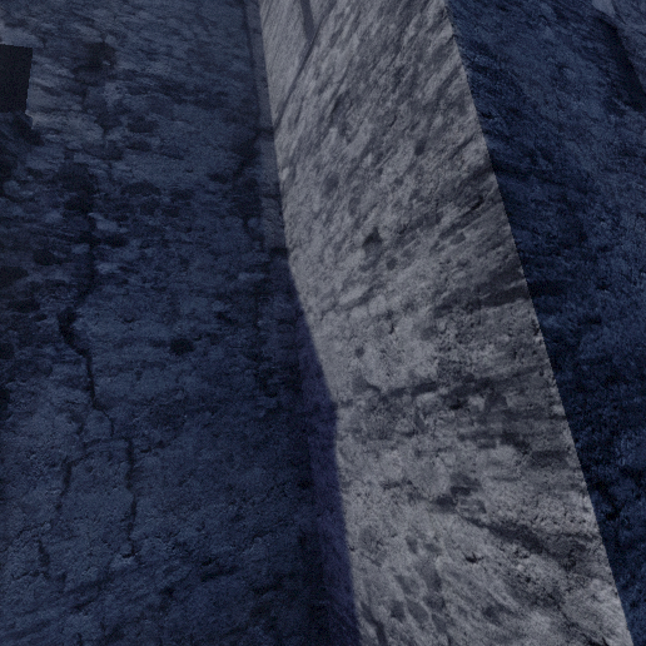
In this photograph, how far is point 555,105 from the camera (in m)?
2.31

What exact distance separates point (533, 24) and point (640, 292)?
1.79m

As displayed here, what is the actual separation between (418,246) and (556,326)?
2.87ft

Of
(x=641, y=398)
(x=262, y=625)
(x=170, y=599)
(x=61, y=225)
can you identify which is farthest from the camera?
(x=61, y=225)

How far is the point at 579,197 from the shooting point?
2.10 meters

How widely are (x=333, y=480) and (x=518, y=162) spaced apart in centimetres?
255

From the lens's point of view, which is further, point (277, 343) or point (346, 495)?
point (277, 343)

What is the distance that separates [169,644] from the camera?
2.82 m

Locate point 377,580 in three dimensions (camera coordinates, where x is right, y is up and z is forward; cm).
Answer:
(35, -169, 267)

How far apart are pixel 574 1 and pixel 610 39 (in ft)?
1.26

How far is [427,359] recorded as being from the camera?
2.24m

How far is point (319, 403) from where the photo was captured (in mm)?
3471

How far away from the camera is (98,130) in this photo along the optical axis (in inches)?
148

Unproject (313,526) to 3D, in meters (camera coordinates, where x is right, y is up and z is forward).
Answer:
(-0.09, -1.75, 3.47)

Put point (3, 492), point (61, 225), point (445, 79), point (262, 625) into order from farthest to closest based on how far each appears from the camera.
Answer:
point (61, 225) → point (262, 625) → point (3, 492) → point (445, 79)

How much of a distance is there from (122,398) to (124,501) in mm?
767

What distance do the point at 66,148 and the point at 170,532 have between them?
346 cm

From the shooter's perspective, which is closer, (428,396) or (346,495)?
(428,396)

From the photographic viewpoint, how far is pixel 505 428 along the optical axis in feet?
5.88

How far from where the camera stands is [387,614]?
257cm

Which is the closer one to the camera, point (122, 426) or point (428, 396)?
point (428, 396)

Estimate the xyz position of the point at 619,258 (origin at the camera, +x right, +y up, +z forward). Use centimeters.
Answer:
(149, 33, 208)

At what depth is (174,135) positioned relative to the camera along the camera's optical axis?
4.10 metres
